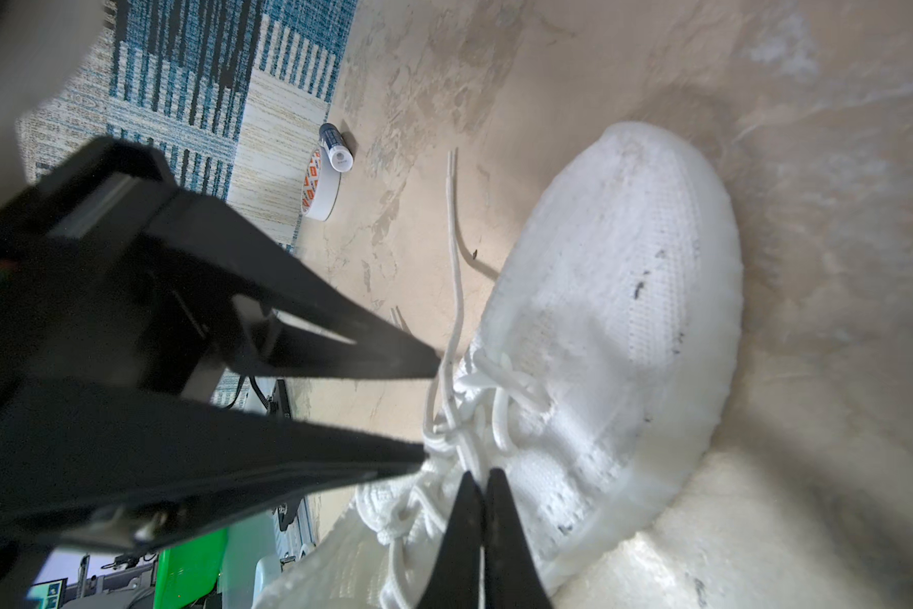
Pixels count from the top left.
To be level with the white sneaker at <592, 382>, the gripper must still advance 3cm.
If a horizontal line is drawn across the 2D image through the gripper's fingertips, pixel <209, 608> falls below it.
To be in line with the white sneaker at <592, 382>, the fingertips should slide 4cm to the right.
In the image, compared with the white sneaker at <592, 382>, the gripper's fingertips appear lower.
